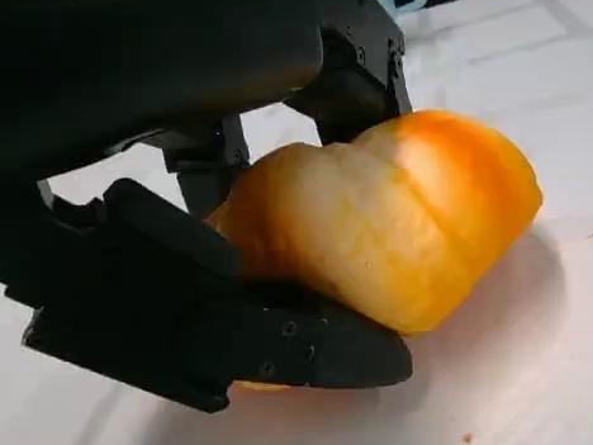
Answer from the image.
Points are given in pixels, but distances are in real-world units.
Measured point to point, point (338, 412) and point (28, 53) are 11.2 cm apart.
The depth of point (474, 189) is 11.6 cm.
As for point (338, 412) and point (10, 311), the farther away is point (10, 311).
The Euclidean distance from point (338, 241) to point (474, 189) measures 3.6 cm.
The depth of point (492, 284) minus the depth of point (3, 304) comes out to -11.9 cm.
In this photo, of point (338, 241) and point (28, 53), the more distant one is point (338, 241).
